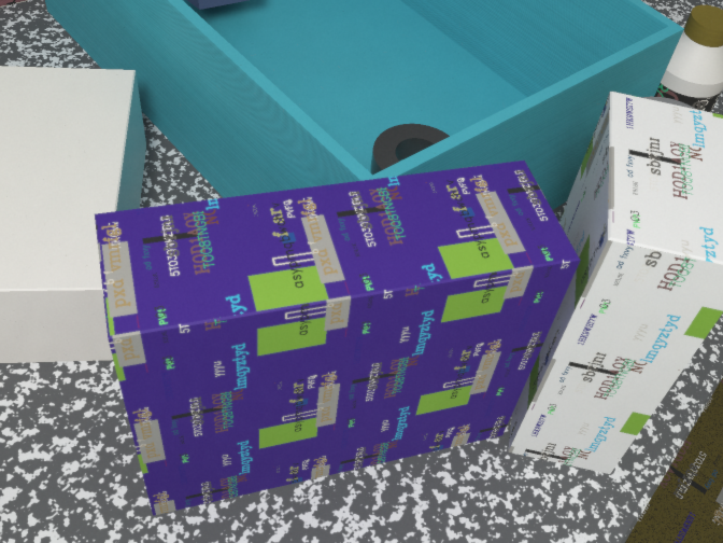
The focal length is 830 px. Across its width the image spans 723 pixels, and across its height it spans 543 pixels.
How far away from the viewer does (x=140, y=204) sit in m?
0.542

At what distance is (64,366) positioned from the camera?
1.512ft

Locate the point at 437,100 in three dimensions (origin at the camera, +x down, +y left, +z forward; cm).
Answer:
(-13.1, -5.8, 63.3)

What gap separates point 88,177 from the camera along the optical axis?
46.4 centimetres

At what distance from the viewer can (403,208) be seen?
34.8 centimetres

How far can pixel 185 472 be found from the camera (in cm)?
38.6

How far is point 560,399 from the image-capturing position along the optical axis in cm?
40.1

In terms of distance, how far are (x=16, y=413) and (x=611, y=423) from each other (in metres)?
0.305

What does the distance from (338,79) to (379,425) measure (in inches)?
12.76

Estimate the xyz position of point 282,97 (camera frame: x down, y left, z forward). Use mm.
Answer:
(-91, 41, 436)

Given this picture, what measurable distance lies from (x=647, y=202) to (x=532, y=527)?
187 mm

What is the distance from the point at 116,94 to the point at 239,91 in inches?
3.72

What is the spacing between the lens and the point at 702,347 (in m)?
0.506

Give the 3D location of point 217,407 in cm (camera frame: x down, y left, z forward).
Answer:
(5.7, 6.0, 35.0)

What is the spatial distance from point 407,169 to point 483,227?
0.254 ft

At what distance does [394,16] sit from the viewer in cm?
69.9

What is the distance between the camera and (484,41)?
655 millimetres

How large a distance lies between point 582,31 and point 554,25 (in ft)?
0.083
